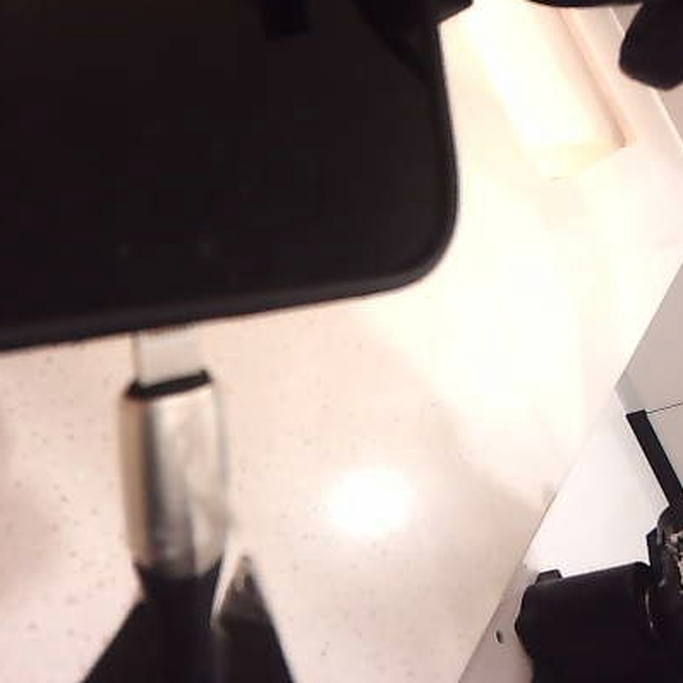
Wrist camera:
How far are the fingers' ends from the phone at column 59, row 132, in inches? 2
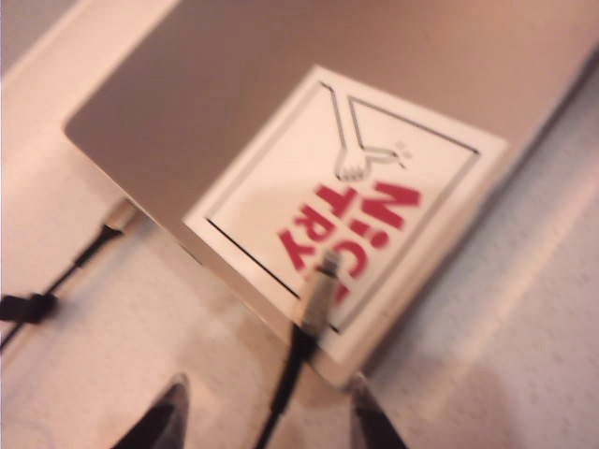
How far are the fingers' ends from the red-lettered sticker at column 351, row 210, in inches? 3
